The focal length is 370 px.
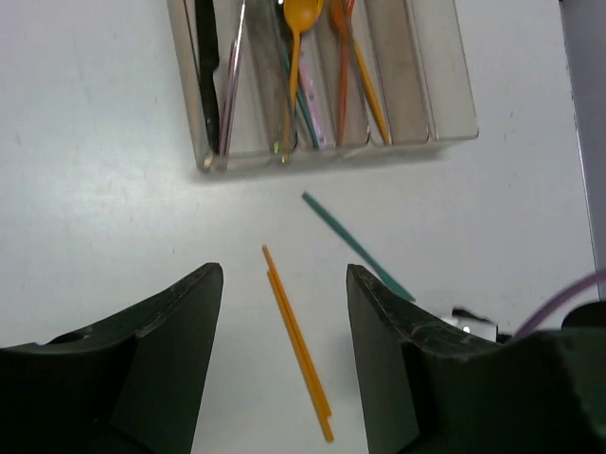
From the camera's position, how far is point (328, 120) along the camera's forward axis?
412mm

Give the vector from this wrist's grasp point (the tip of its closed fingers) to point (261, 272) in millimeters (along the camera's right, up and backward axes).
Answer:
(-28, -25, -217)

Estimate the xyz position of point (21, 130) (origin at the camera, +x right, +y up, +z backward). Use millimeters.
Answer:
(-218, 79, -292)

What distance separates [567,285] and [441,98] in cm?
38.0

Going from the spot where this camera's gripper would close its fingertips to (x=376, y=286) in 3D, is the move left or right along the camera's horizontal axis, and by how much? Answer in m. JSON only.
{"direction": "right", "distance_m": 0.030}

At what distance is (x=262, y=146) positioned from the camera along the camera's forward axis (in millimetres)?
375

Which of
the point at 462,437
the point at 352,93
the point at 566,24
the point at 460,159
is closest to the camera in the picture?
the point at 462,437

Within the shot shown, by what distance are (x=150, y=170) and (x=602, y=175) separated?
751mm

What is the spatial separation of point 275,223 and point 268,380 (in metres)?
0.154

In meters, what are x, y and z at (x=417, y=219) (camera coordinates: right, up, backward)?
(0.149, 0.013, -0.456)

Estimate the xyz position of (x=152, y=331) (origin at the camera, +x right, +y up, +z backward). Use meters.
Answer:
(-0.031, -0.022, -0.081)

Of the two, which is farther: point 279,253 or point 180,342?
point 279,253

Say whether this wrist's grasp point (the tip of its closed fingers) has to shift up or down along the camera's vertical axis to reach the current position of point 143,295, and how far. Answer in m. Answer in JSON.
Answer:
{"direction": "down", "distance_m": 0.039}

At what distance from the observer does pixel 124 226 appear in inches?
12.52

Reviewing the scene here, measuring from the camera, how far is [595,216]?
64.0cm

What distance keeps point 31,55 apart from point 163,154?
0.126 metres

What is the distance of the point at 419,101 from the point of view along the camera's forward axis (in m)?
0.425

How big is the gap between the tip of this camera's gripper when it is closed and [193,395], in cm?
5.6

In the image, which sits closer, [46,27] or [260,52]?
[46,27]

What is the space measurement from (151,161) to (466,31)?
47.6 centimetres

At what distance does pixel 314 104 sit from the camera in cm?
39.7

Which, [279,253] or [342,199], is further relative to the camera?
[342,199]

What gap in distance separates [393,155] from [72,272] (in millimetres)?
358

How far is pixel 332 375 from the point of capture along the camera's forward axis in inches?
15.35

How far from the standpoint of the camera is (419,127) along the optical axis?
15.80 inches

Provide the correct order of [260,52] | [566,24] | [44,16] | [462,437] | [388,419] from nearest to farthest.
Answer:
[462,437], [388,419], [44,16], [260,52], [566,24]

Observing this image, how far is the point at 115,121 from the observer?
1.056 ft
